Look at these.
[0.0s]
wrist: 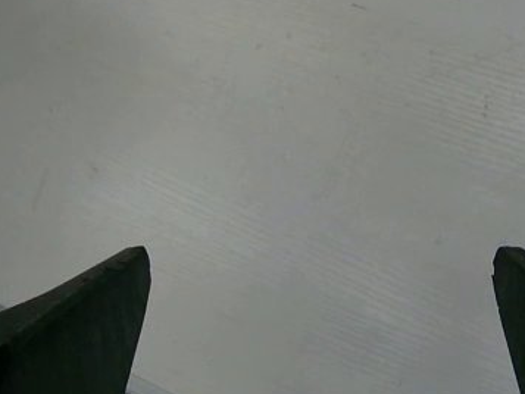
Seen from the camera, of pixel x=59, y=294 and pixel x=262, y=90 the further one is pixel x=262, y=90.
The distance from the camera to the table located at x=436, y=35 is 12.7 inches.
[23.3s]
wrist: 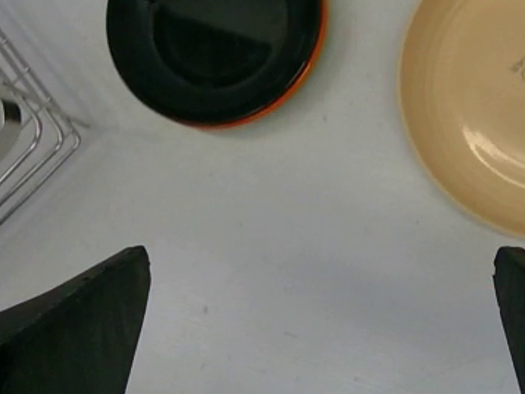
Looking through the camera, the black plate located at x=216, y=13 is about 15.5 inches away.
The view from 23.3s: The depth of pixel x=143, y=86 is 15.6 inches.
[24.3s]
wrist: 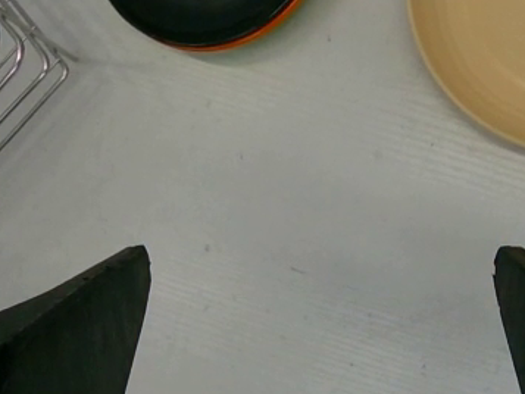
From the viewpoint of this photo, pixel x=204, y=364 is 15.2 inches away.
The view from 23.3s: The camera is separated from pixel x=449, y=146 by 13.9 inches.
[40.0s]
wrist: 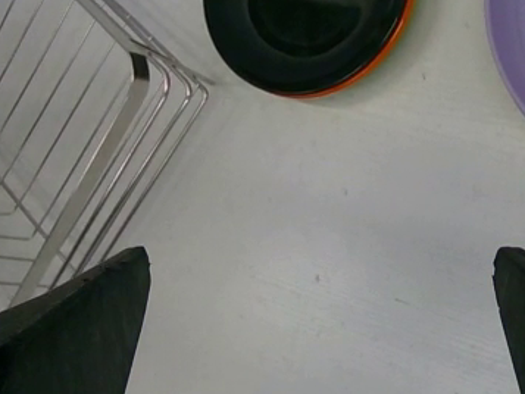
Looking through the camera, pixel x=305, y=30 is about 15.1 inches away.
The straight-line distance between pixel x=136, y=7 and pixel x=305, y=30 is 6.6 inches.
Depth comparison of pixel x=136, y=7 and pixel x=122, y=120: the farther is pixel x=136, y=7.
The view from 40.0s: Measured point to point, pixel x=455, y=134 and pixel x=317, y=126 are 3.8 inches apart.
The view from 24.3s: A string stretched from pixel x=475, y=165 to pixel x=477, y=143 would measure 0.5 inches.
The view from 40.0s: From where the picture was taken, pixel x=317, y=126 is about 15.8 inches away.
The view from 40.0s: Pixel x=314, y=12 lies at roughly 15.0 inches from the camera.
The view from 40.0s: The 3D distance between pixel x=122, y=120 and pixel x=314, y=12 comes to 5.6 inches.
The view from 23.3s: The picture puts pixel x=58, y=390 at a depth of 4.1 inches.
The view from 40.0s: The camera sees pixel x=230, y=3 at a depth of 15.9 inches.
